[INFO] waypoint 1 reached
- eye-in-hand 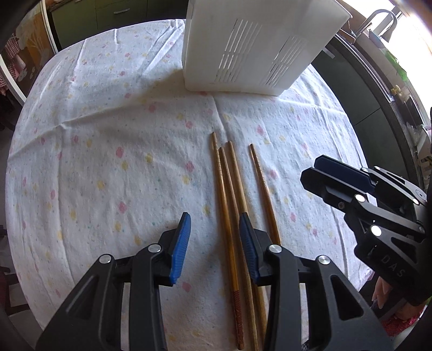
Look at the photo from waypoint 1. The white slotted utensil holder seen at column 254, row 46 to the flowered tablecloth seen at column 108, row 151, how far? Roughly 0.165 metres.
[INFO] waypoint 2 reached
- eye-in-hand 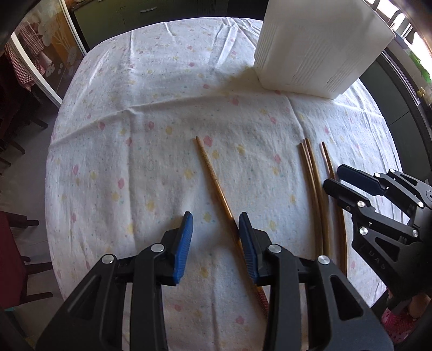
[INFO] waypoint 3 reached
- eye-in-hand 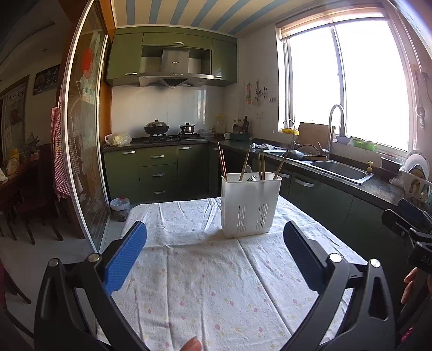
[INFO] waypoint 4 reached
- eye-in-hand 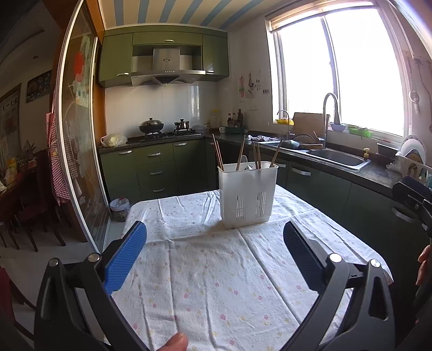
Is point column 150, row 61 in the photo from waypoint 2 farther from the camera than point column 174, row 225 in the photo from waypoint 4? No.
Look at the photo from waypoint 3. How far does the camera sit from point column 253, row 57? Roughly 1.744 metres.
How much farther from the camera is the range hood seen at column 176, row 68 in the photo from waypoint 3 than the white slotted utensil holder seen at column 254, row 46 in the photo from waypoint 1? 1.669 metres.
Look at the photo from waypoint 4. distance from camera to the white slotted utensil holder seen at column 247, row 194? Roughly 0.393 metres.
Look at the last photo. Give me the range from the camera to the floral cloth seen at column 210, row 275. Roughly 0.279 metres.
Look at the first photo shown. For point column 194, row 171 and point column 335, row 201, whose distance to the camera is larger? Point column 194, row 171.
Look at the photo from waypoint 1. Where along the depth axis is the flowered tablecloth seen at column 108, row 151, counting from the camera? Roughly 0.130 metres.
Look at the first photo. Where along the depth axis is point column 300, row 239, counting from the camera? Roughly 0.149 metres.
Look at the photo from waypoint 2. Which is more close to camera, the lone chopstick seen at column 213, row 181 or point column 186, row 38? The lone chopstick seen at column 213, row 181.
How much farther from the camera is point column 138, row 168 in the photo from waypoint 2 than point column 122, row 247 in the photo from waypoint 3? 0.060 metres.
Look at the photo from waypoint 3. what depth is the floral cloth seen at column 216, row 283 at Roughly 0.273 metres.
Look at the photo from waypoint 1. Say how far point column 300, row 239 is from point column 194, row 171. Roughly 0.129 metres.
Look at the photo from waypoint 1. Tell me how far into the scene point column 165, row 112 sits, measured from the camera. Roughly 0.153 metres.
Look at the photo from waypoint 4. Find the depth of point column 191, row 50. Roughly 1.849 metres.
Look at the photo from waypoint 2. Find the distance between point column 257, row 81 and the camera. Roughly 0.173 metres.
